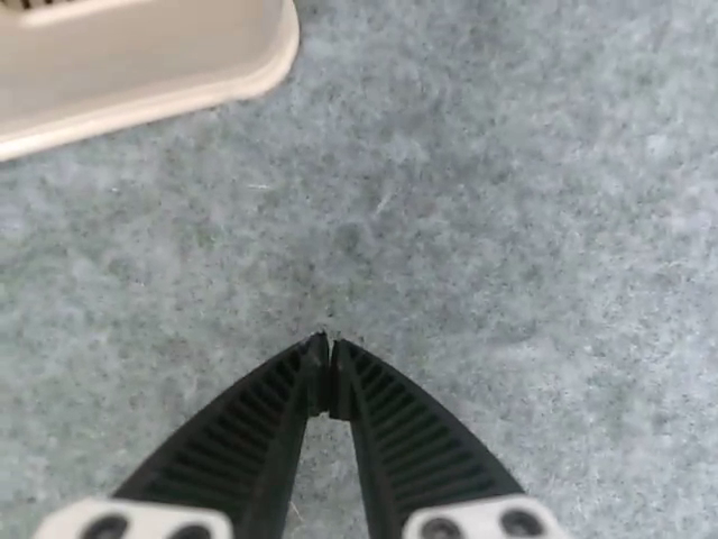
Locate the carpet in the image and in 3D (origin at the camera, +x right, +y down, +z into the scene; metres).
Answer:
(505,225), at (0.043, -0.011, 0.146)

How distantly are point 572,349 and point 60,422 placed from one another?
142 mm

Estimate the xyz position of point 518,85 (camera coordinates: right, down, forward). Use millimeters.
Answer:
(46, -50, 145)

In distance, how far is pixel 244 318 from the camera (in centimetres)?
13.7

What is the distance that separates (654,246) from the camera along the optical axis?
0.15 m

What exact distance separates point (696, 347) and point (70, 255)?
0.18 meters

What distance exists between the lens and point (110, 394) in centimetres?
13.4

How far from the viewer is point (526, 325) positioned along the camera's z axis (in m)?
0.15

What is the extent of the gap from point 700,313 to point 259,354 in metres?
0.13

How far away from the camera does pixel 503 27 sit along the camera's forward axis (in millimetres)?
143

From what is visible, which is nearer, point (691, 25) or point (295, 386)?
point (295, 386)

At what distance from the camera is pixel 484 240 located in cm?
14.5

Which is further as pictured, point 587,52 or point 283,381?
point 587,52

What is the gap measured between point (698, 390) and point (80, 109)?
19.0 cm

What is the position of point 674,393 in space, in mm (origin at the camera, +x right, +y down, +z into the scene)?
(97, 39, 154)

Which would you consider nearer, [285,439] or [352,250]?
[285,439]

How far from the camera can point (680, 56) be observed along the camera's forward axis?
0.15 m

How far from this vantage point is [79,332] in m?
0.13
